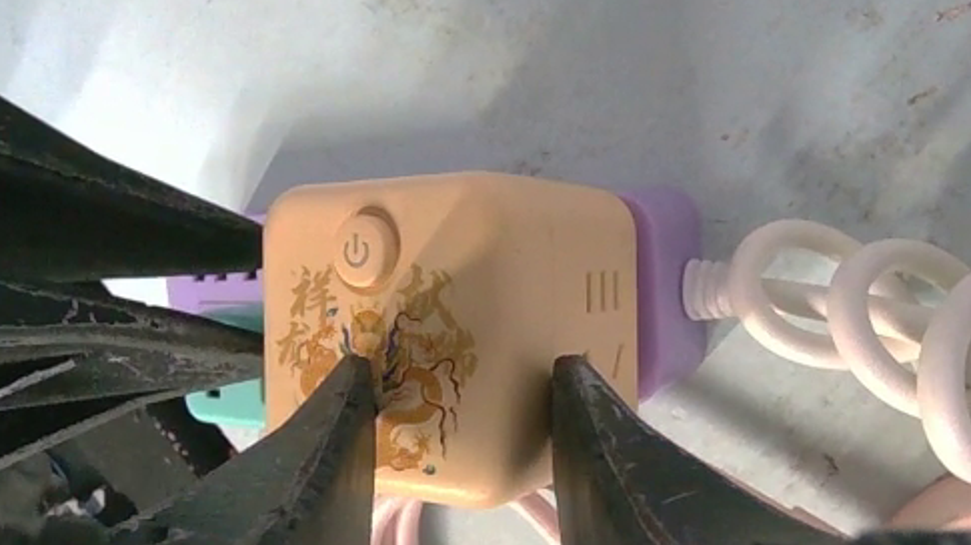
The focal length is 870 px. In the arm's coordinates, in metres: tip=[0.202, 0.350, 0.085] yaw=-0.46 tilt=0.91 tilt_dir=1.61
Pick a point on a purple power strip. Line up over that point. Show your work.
Purple power strip: pixel (665, 213)
Spot straight below the gripper: (465, 377)
Error right in the picture ~ 0.011 m
Error up in the picture ~ 0.025 m
Picture right, in the arm's axes = (cos(yaw), sin(yaw)) = (cos(-0.46), sin(-0.46)) = (0.896, -0.444)
Picture up, in the arm's axes = (-sin(yaw), cos(yaw)) = (0.444, 0.896)
Move = error right * picture right + error up * picture up = 0.011 * (0.896, -0.444) + 0.025 * (0.444, 0.896) = (0.021, 0.018) m
Target = tip + move = (0.202, 0.350) + (0.021, 0.018) = (0.223, 0.368) m
Length of the move = sqrt(0.021**2 + 0.018**2) = 0.028 m
Lined up before the move (within 0.02 m)? 0.028 >= 0.02, so no
